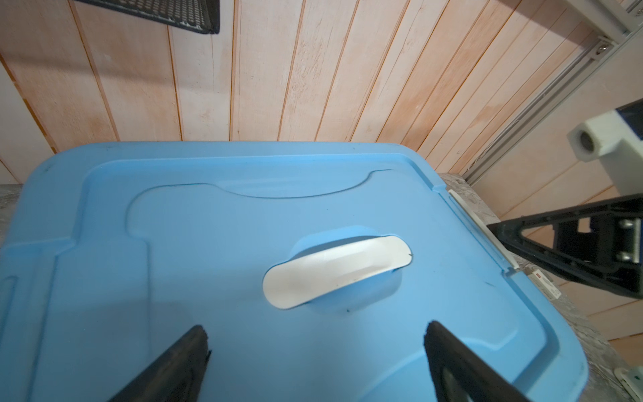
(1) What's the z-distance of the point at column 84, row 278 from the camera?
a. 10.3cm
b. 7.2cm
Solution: a
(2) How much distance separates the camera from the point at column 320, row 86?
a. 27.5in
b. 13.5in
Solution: b
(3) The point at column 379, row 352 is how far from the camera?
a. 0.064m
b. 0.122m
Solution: b
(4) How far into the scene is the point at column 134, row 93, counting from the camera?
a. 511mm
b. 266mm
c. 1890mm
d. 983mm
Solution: b
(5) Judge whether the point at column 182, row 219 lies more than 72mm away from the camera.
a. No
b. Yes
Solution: b
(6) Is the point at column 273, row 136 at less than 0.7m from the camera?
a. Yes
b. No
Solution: a
